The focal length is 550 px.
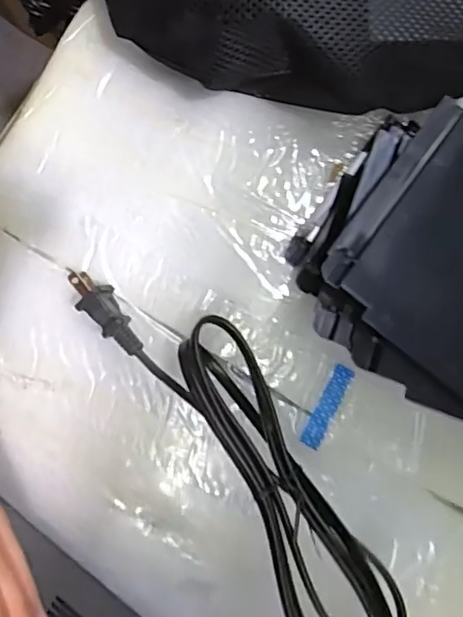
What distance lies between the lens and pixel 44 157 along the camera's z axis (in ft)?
1.10

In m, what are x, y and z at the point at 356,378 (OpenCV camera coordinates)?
(0.072, 0.036, 0.339)

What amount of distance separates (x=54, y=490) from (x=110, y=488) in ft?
0.10

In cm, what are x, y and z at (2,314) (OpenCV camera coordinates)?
(-14.0, 0.0, 33.3)

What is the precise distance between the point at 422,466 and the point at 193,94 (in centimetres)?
26.3

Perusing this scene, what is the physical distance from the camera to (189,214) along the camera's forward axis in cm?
33.9

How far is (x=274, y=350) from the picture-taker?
1.118 ft

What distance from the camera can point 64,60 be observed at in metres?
0.33

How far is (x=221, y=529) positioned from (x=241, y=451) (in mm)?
67

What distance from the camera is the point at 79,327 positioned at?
0.34 meters

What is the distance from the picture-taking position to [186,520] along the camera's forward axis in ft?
1.11

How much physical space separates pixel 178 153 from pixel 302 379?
0.16 m

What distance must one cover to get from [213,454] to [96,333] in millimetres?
98

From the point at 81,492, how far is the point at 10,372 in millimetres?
80

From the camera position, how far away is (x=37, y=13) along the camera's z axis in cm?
38.1

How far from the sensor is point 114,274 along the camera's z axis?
33.6 centimetres

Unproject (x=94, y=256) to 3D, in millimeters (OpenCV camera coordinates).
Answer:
(-86, -35, 337)

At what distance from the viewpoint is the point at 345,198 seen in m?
0.33
